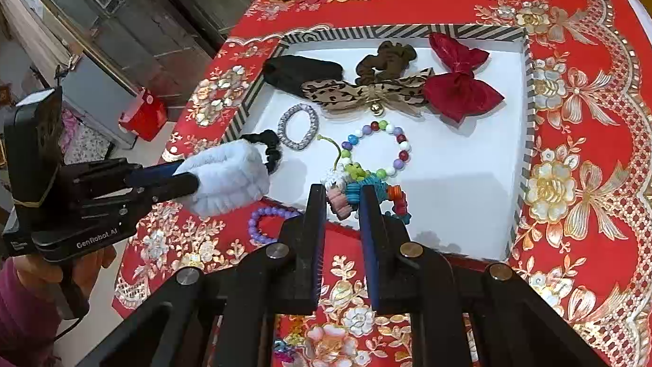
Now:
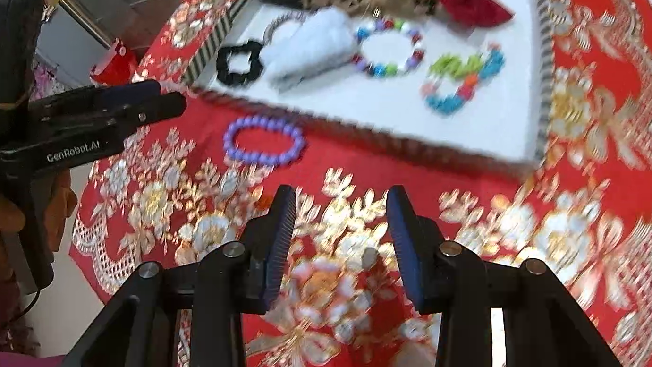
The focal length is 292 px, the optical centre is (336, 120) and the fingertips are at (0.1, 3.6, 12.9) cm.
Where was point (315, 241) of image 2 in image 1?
[325, 312]
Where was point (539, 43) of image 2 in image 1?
[525, 124]
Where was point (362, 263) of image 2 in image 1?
[362, 330]
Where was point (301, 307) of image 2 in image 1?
[315, 361]
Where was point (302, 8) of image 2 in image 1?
[310, 100]
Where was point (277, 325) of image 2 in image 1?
out of view
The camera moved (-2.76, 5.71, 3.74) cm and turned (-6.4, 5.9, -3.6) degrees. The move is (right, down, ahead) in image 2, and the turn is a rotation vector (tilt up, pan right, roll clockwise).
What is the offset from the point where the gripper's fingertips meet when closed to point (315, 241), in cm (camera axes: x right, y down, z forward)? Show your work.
In image 1: (325, 312)
Lens distortion: too large to triangulate
Depth by eye ≈ 19.7 cm
Right of the camera ≈ -1.5 cm
Down from the camera ≈ 8.8 cm
From the fingertips = (right, down, depth) − fingertips = (-1.5, 8.8, 19.7) − (0.1, 3.6, 12.9) = (-1.6, 5.2, 6.8) cm
Between the fingers? no
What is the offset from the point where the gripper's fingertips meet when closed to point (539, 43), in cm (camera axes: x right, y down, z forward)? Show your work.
In image 1: (525, 124)
Lens distortion: too large to triangulate
Depth by eye ≈ 19.3 cm
Right of the camera ≈ 16.9 cm
Down from the camera ≈ -6.4 cm
From the fingertips = (right, down, depth) − fingertips = (16.9, -6.4, 19.3) − (0.1, 3.6, 12.9) = (16.8, -10.0, 6.4) cm
Between the fingers? no
